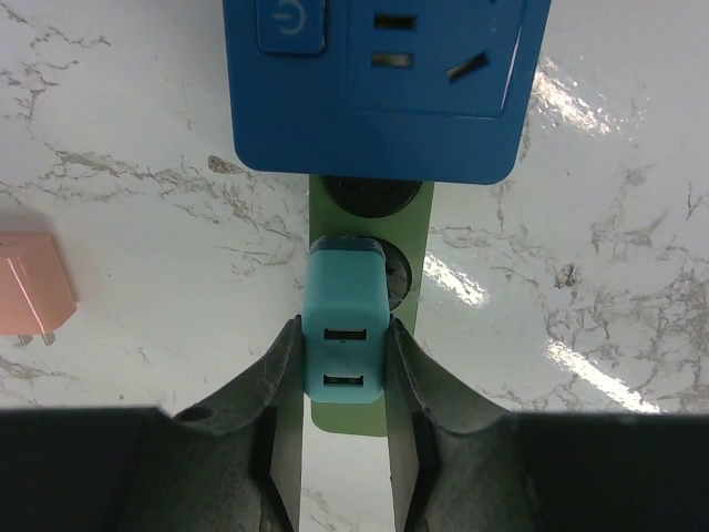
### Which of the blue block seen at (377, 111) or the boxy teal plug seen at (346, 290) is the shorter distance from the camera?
Pretty sure it's the blue block.

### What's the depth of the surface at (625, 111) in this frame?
Its depth is about 164mm.

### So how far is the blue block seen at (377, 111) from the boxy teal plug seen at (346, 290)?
It comes to 59mm.

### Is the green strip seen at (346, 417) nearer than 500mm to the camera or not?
Yes

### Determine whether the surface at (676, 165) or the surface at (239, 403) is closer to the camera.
The surface at (239, 403), by the look of it.

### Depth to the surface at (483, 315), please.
I'd estimate 214mm.

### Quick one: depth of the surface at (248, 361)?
That's 238mm.

